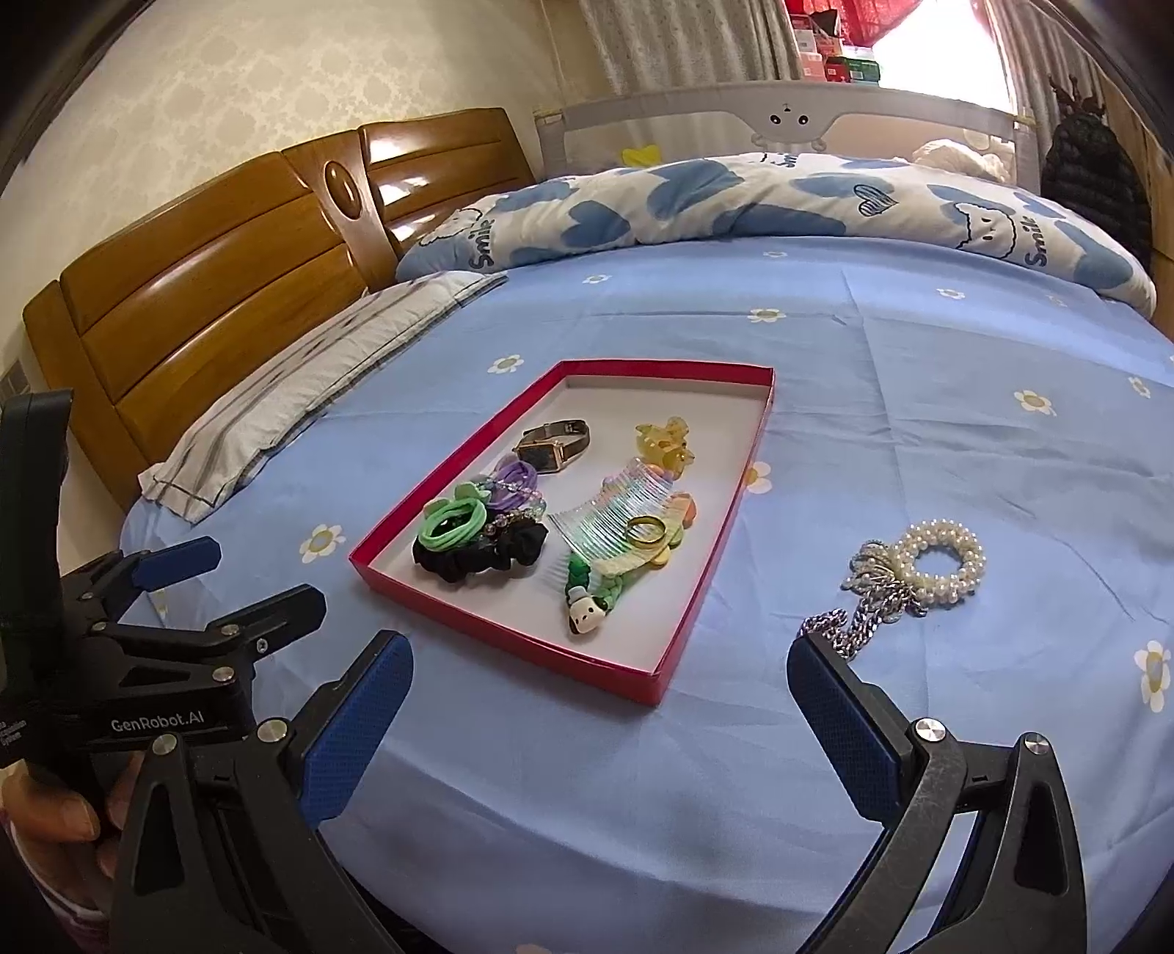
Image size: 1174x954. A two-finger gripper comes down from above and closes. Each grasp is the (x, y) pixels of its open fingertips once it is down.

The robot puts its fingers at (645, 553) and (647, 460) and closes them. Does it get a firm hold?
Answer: No

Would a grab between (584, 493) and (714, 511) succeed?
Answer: Yes

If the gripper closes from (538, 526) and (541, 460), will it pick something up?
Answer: No

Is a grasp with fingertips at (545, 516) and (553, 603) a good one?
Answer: No

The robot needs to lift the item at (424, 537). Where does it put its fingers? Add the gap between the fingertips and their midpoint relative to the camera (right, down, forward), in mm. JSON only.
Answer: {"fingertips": [[435, 584], [511, 506]], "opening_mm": 75, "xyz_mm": [-78, 25, 280]}

